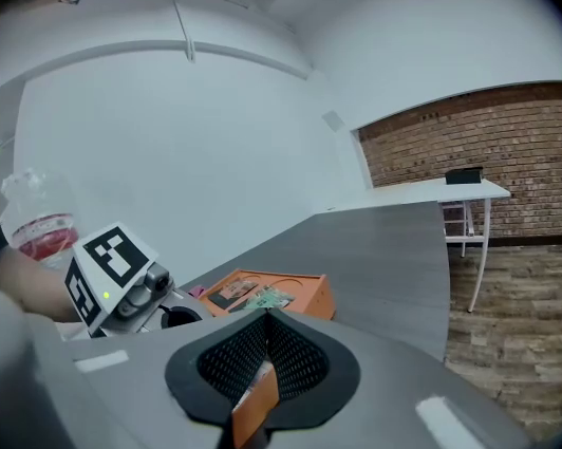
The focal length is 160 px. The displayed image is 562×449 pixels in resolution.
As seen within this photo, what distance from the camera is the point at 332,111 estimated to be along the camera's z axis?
1.278 m

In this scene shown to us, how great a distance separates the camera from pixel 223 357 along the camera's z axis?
5.8 centimetres

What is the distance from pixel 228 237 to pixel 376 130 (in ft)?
5.315

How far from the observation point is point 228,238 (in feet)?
2.448

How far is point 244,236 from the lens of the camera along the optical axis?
31.47 inches

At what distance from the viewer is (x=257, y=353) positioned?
8.5cm

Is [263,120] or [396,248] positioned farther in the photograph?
[263,120]

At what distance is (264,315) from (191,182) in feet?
2.352

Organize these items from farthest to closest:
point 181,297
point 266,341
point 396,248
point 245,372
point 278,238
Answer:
1. point 278,238
2. point 396,248
3. point 181,297
4. point 266,341
5. point 245,372

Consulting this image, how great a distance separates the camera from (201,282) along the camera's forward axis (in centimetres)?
58.2

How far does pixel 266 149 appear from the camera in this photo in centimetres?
91.1

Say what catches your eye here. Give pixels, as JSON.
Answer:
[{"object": "small orange packet", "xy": [254, 400]}]

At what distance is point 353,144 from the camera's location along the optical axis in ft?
4.550

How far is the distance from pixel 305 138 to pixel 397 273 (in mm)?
1136

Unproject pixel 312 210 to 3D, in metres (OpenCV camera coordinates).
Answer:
(0.221, -0.098, 1.131)

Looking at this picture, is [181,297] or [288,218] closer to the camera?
[181,297]

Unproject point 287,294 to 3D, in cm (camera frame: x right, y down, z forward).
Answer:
(1.2, 11.3, 24.6)

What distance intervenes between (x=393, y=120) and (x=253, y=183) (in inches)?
55.71
